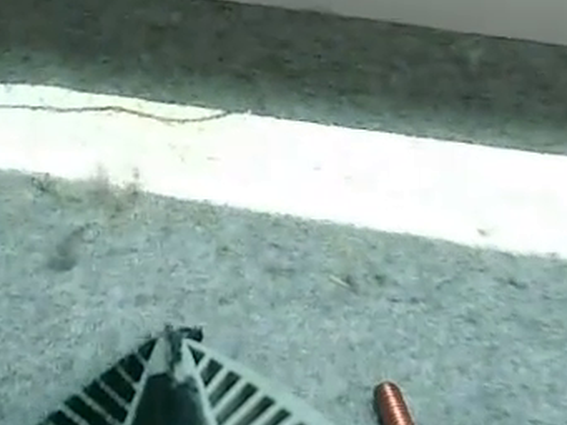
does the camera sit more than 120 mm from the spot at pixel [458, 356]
Yes.
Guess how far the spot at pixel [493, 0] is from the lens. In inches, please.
19 in.
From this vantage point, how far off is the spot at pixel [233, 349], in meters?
0.29 m.
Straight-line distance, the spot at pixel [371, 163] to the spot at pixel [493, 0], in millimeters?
161 mm.
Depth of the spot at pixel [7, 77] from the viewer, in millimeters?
386 mm.
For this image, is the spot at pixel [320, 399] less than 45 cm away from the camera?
Yes.
